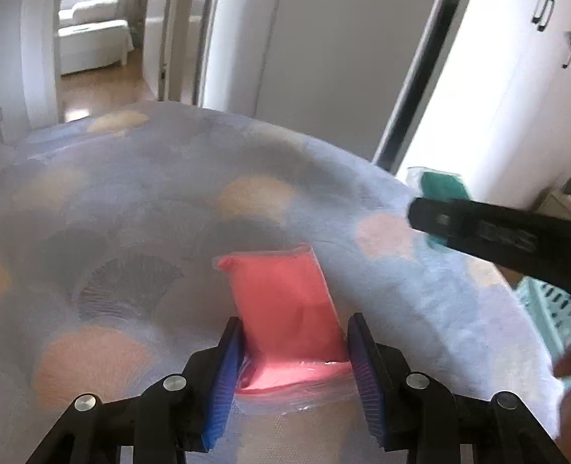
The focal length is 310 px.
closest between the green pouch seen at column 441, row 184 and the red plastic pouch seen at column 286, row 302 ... the red plastic pouch
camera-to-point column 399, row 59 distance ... 45.1 cm
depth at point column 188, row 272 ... 15.1 cm
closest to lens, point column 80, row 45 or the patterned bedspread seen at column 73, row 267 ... the patterned bedspread seen at column 73, row 267
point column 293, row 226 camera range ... 19.0 cm
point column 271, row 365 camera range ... 10.1 cm
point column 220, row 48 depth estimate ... 77.3 cm
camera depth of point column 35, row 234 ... 14.1 cm
